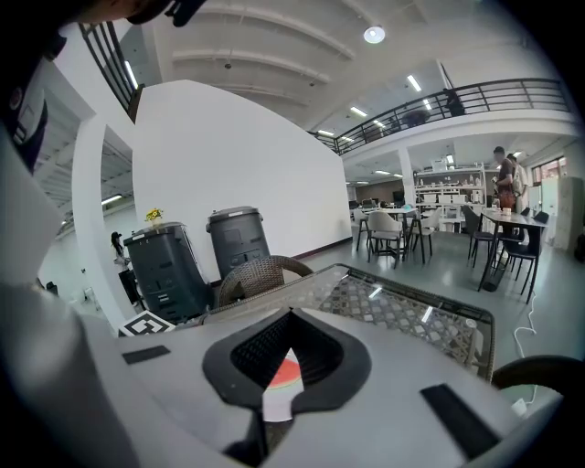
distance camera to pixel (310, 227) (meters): 2.38
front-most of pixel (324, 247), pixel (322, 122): pixel (324, 247)
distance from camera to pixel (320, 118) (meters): 4.41
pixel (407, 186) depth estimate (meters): 2.76
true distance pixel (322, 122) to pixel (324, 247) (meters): 5.34
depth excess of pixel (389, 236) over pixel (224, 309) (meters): 1.15
